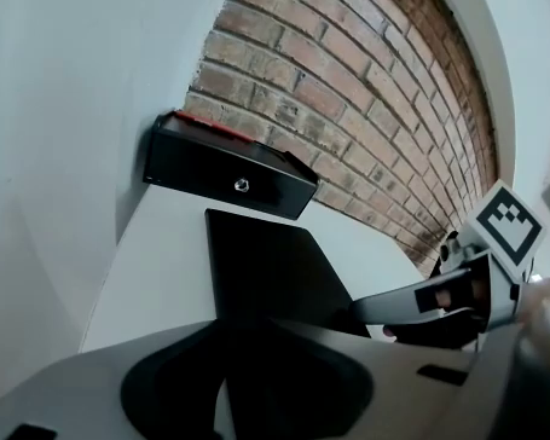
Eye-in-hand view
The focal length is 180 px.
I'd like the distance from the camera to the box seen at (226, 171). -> I'd say 217 mm.
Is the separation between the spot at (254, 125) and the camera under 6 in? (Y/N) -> N
